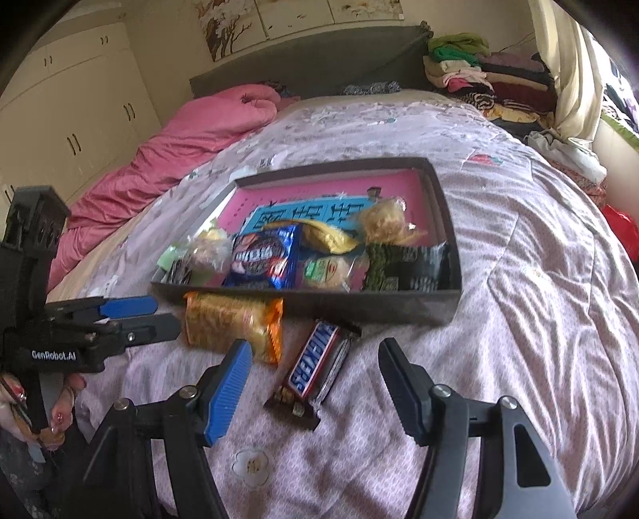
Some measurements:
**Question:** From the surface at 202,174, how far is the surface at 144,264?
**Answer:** That's roughly 0.385m.

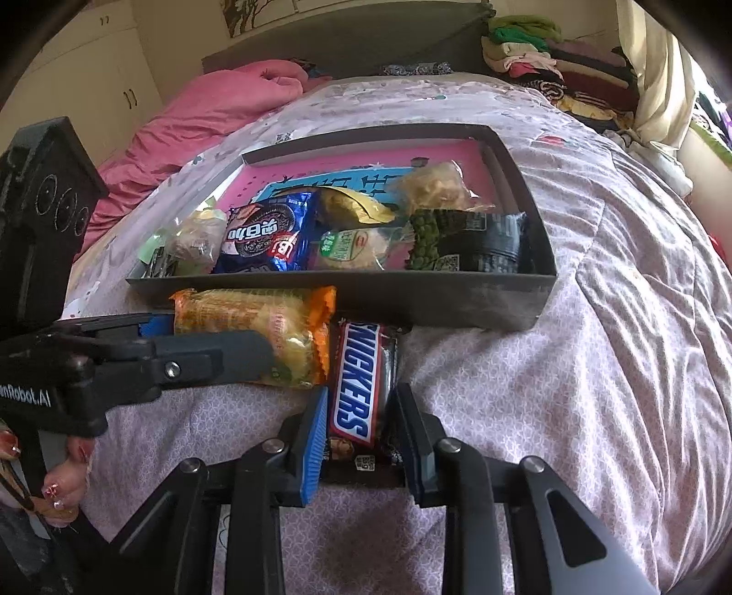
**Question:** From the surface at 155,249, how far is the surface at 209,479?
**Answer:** That's roughly 0.201m.

